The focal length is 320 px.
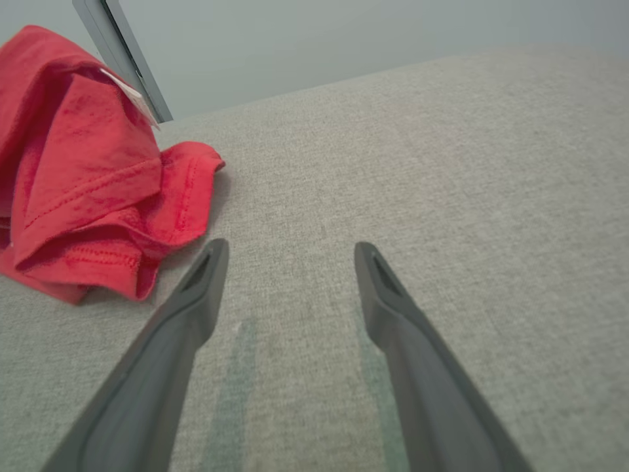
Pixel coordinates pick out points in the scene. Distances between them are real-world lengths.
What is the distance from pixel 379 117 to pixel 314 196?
9.6cm

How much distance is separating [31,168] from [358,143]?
181 millimetres

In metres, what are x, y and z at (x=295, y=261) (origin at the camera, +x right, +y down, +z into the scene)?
(-0.009, 0.012, 0.147)

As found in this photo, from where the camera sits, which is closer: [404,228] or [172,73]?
[404,228]

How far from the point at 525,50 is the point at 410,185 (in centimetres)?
23.2

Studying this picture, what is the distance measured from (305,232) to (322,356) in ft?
0.206

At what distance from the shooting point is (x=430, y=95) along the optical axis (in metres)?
0.248

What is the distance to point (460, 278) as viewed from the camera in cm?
13.2

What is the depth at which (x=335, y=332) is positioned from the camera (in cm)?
12.3

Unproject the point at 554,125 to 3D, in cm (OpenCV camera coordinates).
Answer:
(14.3, -6.6, 19.5)

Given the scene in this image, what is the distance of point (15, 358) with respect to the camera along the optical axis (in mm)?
132

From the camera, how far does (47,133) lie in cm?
14.9

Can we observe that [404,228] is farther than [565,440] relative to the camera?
Yes

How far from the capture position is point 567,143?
0.182 meters

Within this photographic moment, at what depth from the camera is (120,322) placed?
137mm

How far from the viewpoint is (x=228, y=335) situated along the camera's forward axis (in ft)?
0.415

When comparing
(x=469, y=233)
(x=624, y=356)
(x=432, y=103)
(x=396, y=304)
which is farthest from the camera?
(x=432, y=103)

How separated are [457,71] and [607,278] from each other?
21.8 centimetres

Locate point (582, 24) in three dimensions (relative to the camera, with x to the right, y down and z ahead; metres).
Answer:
(0.465, -0.365, 0.550)

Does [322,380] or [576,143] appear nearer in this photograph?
[322,380]

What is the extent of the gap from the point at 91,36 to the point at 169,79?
0.130m

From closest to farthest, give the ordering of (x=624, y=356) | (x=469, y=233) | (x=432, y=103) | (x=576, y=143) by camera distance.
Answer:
1. (x=624, y=356)
2. (x=469, y=233)
3. (x=576, y=143)
4. (x=432, y=103)

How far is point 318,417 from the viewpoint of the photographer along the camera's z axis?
10.4cm
